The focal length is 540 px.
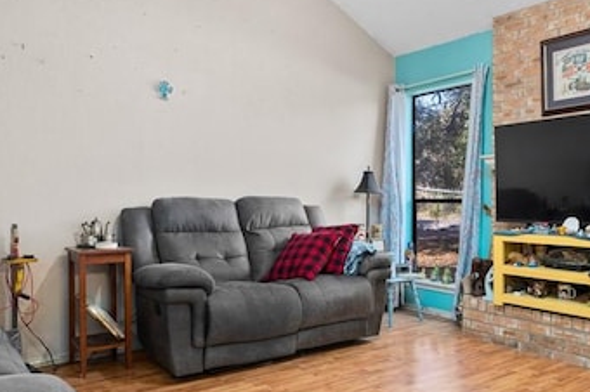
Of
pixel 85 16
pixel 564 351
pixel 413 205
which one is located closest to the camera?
pixel 564 351

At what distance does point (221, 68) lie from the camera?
4.43m

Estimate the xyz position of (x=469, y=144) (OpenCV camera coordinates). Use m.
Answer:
(1.50, -0.44, 4.47)

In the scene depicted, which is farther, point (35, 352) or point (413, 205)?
point (413, 205)

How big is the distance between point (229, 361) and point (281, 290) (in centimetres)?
53

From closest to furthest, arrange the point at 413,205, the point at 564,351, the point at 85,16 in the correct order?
the point at 564,351
the point at 85,16
the point at 413,205

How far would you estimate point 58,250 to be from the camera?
12.6 feet

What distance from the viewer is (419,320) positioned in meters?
4.63

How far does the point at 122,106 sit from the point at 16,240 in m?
1.11

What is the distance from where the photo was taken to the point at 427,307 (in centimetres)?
495

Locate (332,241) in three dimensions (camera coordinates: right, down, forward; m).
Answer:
(0.29, 0.34, 4.03)

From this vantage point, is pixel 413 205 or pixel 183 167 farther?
pixel 413 205

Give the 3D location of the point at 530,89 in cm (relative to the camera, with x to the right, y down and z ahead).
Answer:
(183, -83, 399)

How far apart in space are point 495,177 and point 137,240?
8.76ft

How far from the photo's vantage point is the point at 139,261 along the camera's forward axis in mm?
3843

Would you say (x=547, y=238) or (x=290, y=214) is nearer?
(x=547, y=238)

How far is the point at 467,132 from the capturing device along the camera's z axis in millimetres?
4678

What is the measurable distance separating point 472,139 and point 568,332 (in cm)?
182

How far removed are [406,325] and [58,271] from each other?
2627mm

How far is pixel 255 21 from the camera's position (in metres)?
4.57

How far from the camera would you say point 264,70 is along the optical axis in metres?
4.62

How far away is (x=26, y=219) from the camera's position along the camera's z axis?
3.73m

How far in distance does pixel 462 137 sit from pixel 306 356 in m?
2.47
